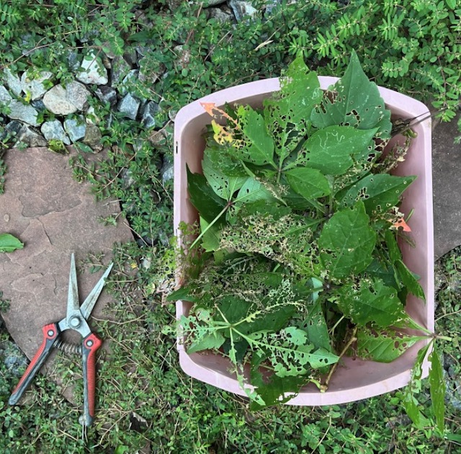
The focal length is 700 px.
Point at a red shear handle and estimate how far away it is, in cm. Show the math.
Location: (89, 375)
Edges: (88, 425), (91, 333)
Size in pixels = sqrt((91 - 88)**2 + (425 - 333)**2) = 92 px
Real size ~ 11.4 cm
Depth = focal length * real size / size in pixels = 700 * 11.4 / 92 = 86.7 cm
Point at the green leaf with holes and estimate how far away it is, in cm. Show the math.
Location: (292, 107)
Edges: (280, 161), (303, 60)
Size in pixels = sqrt((303 - 280)**2 + (161 - 60)**2) = 104 px
Real size ~ 9.2 cm
Depth = focal length * real size / size in pixels = 700 * 9.2 / 104 = 61.9 cm
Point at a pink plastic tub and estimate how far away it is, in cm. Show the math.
Location: (416, 259)
Edges: (249, 83), (379, 391)
Size in pixels = sqrt((379 - 249)**2 + (391 - 83)**2) = 334 px
Real size ~ 32.0 cm
Depth = focal length * real size / size in pixels = 700 * 32.0 / 334 = 67.1 cm
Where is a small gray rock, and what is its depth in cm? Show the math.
Location: (66, 98)
Edges: (43, 103), (90, 93)
Size in pixels = sqrt((90 - 43)**2 + (103 - 93)**2) = 48 px
Real size ~ 5.9 cm
Depth = focal length * real size / size in pixels = 700 * 5.9 / 48 = 86.0 cm
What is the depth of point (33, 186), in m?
0.893
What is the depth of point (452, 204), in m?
0.848
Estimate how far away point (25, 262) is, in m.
0.896
